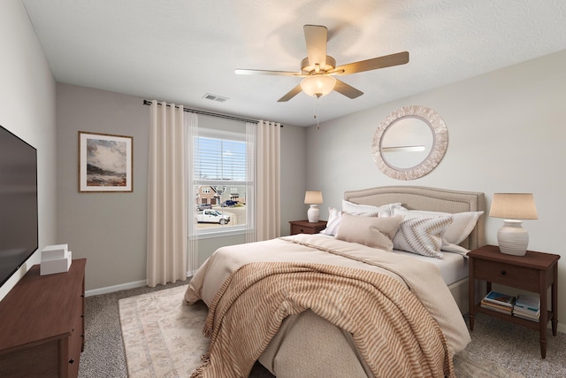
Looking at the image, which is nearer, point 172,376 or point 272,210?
point 172,376

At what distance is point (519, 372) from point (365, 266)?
1.20m

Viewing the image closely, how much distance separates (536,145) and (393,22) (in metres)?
1.80

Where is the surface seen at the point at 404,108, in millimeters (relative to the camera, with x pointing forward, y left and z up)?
(3449, -1538, 1018)

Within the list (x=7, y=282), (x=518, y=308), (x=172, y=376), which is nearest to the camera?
(x=7, y=282)

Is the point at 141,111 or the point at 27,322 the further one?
the point at 141,111

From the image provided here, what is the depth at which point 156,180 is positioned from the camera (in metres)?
3.52

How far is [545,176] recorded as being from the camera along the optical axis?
243 centimetres

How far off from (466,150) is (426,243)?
118 centimetres

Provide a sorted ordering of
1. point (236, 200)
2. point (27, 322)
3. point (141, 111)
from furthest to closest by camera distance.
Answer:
point (236, 200) > point (141, 111) > point (27, 322)

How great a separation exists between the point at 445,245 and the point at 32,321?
313cm

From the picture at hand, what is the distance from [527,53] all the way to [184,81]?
3.25 metres

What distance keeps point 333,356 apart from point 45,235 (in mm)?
2585

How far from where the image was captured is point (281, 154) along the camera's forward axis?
4.78m

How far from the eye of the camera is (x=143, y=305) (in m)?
2.86

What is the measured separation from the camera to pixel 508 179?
2.66m

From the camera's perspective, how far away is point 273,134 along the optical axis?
4.55m

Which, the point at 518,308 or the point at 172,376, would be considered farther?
the point at 518,308

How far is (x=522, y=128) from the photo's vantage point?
256cm

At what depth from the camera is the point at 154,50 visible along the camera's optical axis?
230 cm

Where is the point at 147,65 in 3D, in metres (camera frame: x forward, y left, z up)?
(2.59, 1.29, 1.17)

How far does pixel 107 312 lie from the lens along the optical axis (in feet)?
9.00

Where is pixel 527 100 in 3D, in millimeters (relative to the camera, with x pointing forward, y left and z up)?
(2527, -2267, 820)
